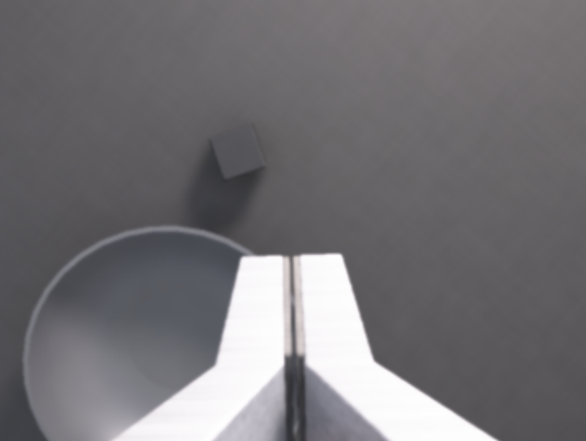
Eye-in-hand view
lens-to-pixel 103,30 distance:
42 cm
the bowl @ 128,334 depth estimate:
46 cm
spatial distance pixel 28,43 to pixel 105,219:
13 cm
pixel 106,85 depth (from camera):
43 cm
